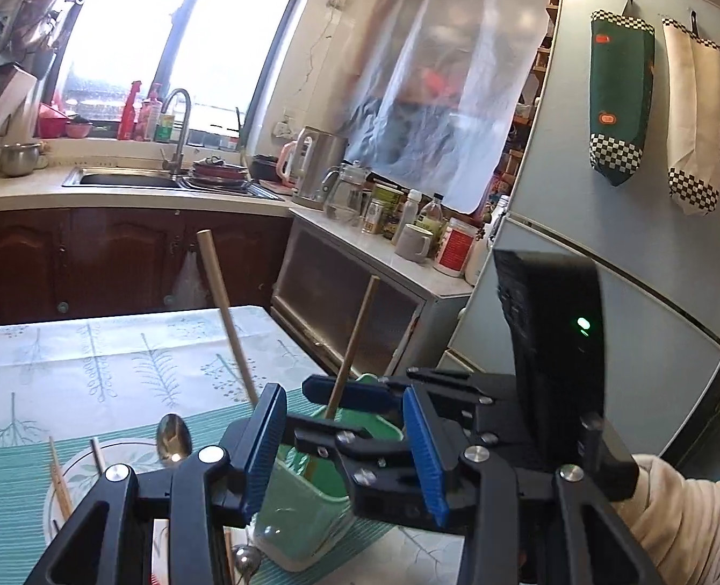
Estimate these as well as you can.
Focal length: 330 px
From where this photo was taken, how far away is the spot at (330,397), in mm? About 190 mm from the camera.
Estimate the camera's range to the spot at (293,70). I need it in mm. Close to 1458 mm.
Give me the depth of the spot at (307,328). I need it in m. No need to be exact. Maybe 1.04 m.
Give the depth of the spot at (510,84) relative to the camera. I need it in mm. Somewhere near 954 mm.
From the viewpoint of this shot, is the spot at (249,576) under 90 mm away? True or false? false
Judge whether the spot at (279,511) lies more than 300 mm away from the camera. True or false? false
